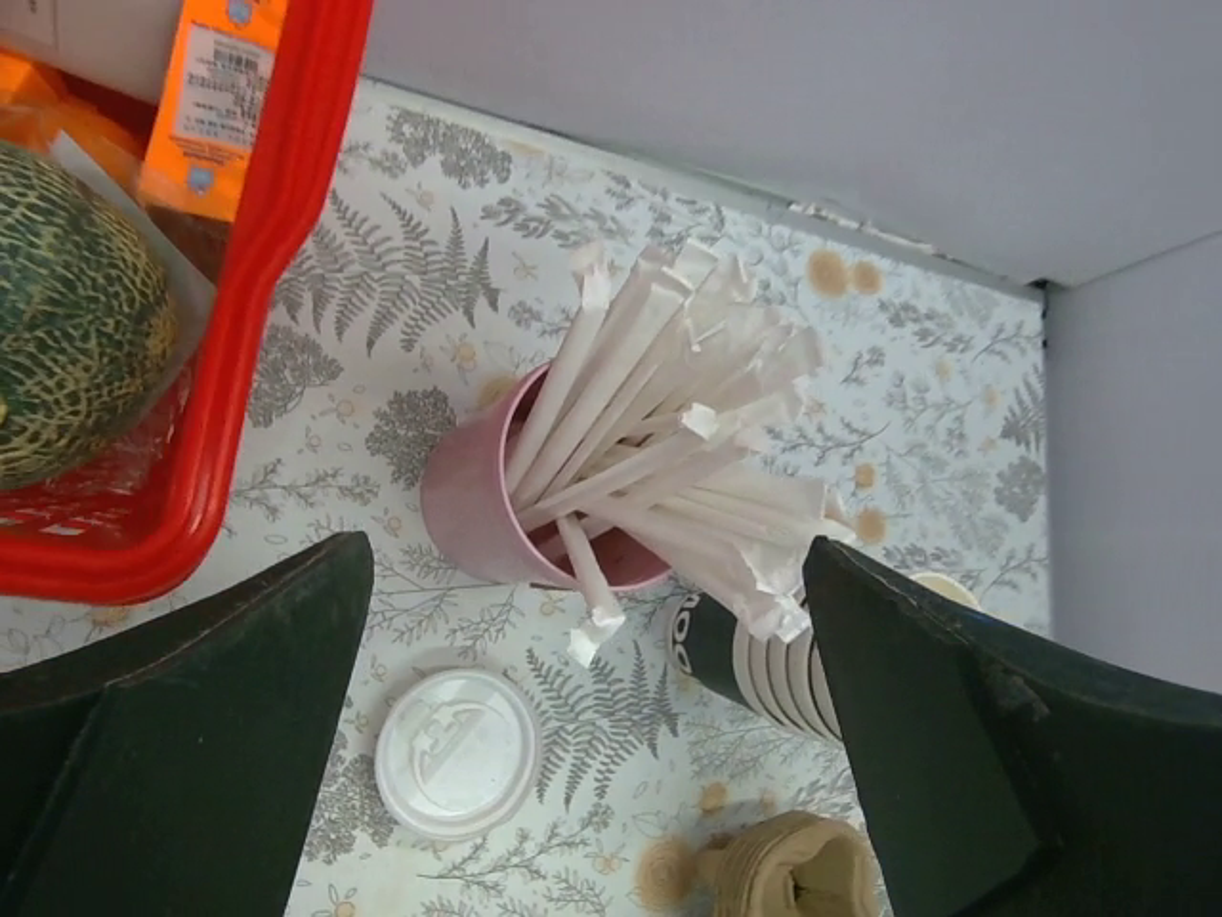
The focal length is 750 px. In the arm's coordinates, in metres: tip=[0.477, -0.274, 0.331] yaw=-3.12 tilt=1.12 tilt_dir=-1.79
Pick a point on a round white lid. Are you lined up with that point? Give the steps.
Round white lid: pixel (455, 768)
Going straight down, the gripper lands at: (355, 586)
Error right in the image: about 0.059 m
Error up in the image: about -0.101 m
Image right, in the arm's axes = (cos(yaw), sin(yaw)) = (cos(-3.12), sin(-3.12)) = (-1.000, -0.022)
Image up, in the arm's axes = (-sin(yaw), cos(yaw)) = (0.022, -1.000)
Move = error right * image right + error up * image up = 0.059 * (-1.000, -0.022) + (-0.101) * (0.022, -1.000) = (-0.061, 0.100) m
Goal = tip + move = (0.477, -0.274) + (-0.061, 0.100) = (0.416, -0.174) m
Distance to move = sqrt((-0.061)^2 + 0.100^2) = 0.117 m
Lined up (within 0.02 m)? 0.117 >= 0.02, so no
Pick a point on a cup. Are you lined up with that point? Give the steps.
Cup: pixel (472, 526)
Going straight down, the gripper lands at: (355, 586)
Error right in the image: about 0.039 m
Error up in the image: about 0.027 m
Image right, in the arm's axes = (cos(yaw), sin(yaw)) = (cos(-3.12), sin(-3.12)) = (-1.000, -0.022)
Image up, in the arm's axes = (-sin(yaw), cos(yaw)) = (0.022, -1.000)
Move = error right * image right + error up * image up = 0.039 * (-1.000, -0.022) + 0.027 * (0.022, -1.000) = (-0.038, -0.028) m
Goal = tip + move = (0.477, -0.274) + (-0.038, -0.028) = (0.439, -0.302) m
Distance to move = sqrt((-0.038)^2 + (-0.028)^2) = 0.047 m
Lined up (within 0.02 m)? 0.047 >= 0.02, so no
